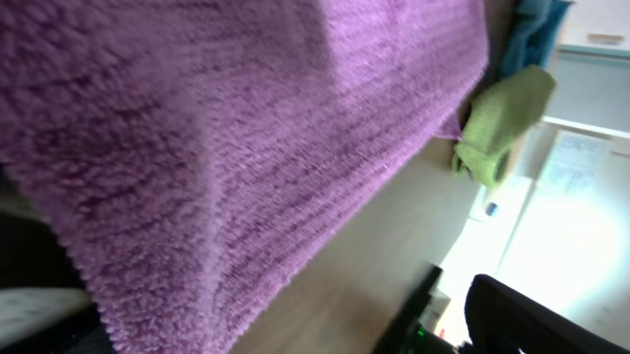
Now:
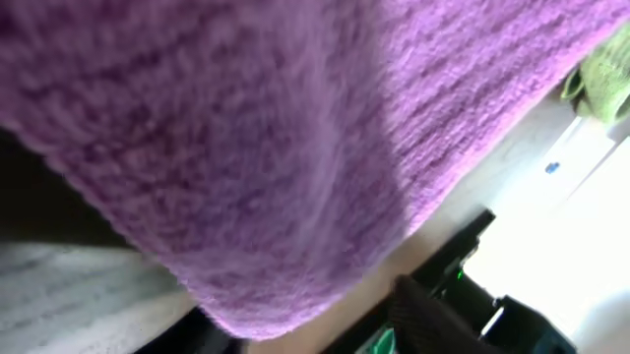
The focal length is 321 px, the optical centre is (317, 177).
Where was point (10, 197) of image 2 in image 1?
on the gripper
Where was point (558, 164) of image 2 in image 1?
[495, 205]
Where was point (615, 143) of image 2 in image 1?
[531, 181]
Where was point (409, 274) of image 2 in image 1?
[376, 342]
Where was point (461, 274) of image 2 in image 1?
[422, 331]
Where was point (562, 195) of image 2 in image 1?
[506, 235]
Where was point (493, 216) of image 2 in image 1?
[440, 270]
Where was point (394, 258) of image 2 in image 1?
[355, 330]
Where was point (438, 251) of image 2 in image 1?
[398, 315]
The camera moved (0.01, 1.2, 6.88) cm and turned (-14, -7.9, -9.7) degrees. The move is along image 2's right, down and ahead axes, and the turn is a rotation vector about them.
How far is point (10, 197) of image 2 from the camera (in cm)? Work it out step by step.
In image 1: it moves with the camera, so can't triangulate
Depth ≈ 4.5 cm
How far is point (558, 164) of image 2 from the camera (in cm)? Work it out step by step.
In image 1: (495, 205)
Lens distortion: small
Without the rotation = (495, 205) rotated by (14, 7.9, 9.7) degrees = (556, 162)
Shift in x = 556 - 558 = -2 px, too small to triangulate
Depth ≈ 267.3 cm
